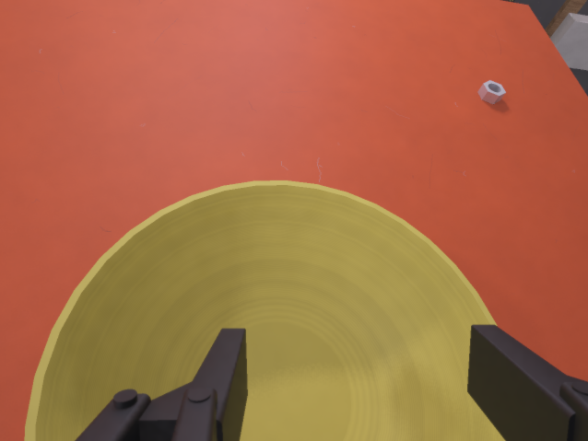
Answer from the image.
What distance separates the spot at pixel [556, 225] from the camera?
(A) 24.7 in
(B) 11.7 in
(B)
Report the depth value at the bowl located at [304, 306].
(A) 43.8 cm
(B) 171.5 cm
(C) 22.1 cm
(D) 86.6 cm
(C)
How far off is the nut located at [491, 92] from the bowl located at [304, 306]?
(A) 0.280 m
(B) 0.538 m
(A)
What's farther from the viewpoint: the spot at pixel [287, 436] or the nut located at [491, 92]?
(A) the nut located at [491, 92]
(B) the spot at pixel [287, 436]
(A)
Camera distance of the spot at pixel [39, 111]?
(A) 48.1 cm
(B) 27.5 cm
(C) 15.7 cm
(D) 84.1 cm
(B)
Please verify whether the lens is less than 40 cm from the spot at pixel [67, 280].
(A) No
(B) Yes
(B)
